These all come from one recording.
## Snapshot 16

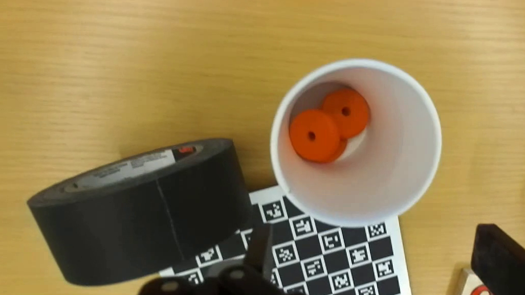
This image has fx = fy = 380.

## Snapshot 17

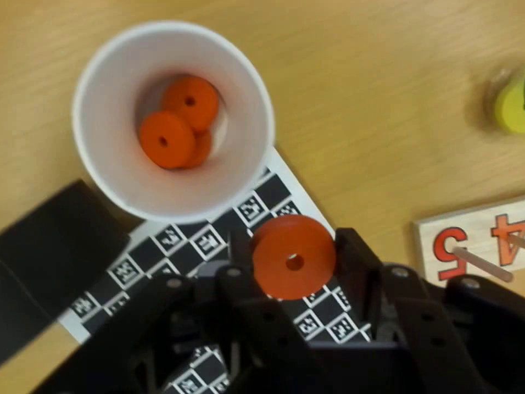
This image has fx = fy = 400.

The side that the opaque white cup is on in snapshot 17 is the left.
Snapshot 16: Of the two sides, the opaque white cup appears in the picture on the right.
